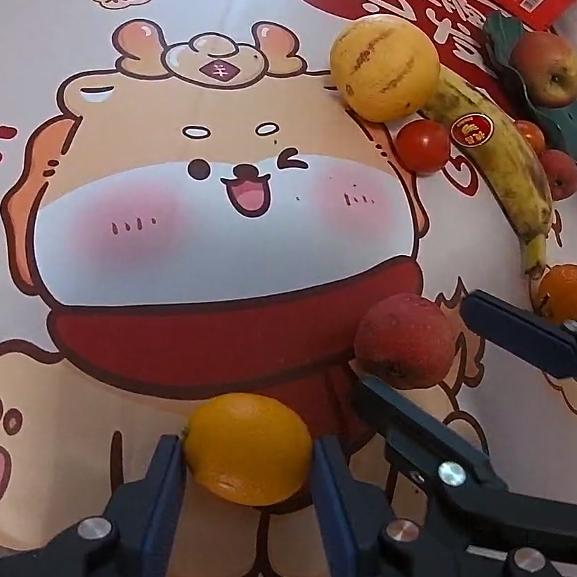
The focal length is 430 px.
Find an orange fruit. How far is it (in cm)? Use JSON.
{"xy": [245, 445], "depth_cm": 10.9}
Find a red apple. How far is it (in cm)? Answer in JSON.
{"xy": [550, 68], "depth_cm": 21.5}
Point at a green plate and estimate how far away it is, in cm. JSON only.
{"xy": [569, 128], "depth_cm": 26.9}
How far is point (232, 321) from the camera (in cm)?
14.6
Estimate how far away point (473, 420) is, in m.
0.16
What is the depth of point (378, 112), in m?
0.17
